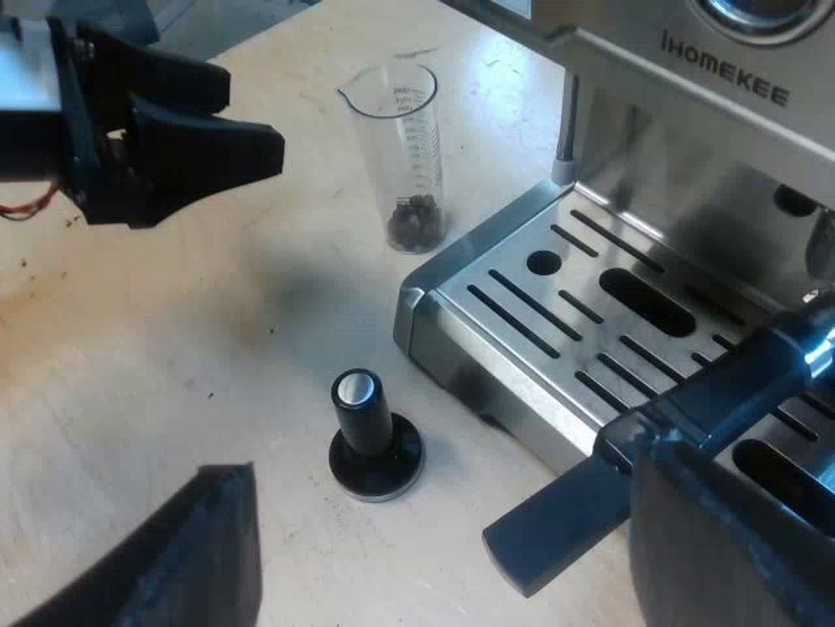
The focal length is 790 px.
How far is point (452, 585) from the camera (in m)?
0.39
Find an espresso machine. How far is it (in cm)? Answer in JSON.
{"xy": [626, 65], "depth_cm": 23.2}
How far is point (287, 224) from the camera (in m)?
0.55
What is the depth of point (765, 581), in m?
0.08
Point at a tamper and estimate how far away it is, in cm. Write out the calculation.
Location: (375, 438)
Opposite edges: (330, 464), (398, 414)
Apparent size = √((398 - 330)² + (464 - 414)²) = 84 px
Real size ≈ 4.5 cm
Distance from the camera = focal length × real size / apparent size = 790 × 4.5 / 84 = 42.3 cm
